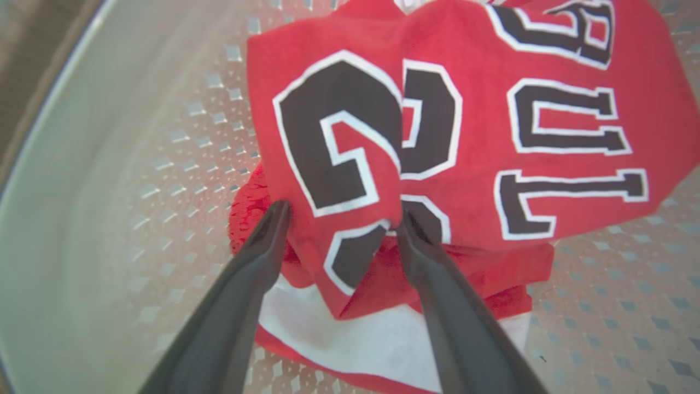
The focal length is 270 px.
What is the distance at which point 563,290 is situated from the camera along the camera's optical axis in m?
0.149

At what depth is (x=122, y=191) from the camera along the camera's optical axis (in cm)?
10.4

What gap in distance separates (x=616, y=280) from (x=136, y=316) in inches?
8.80

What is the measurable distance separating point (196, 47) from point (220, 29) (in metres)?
0.013

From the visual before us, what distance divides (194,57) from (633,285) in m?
0.221

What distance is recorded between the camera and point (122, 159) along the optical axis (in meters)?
0.098

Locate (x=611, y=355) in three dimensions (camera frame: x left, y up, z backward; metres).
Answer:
(-0.117, -0.075, -0.112)

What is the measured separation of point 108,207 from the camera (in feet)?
0.329

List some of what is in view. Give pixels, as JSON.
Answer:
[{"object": "jersey", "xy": [437, 137]}]

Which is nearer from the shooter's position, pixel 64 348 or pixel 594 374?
pixel 64 348

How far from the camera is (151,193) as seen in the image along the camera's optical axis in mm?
118

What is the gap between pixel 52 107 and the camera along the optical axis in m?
0.069

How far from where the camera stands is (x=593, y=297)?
0.135 metres

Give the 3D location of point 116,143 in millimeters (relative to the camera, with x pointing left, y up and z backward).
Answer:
(84, 16, -93)

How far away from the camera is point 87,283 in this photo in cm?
9.2

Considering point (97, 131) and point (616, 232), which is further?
point (616, 232)

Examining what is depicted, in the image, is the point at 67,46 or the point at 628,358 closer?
the point at 67,46
